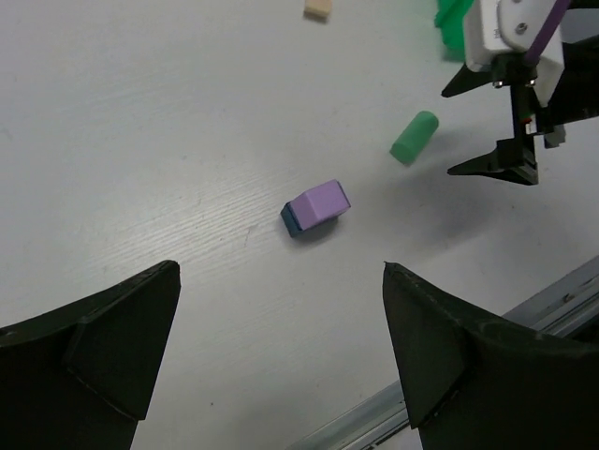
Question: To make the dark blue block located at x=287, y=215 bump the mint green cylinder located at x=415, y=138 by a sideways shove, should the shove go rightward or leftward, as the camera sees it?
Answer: rightward

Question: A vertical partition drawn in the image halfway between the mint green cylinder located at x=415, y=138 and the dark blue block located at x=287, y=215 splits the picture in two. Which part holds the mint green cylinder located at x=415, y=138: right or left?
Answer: right

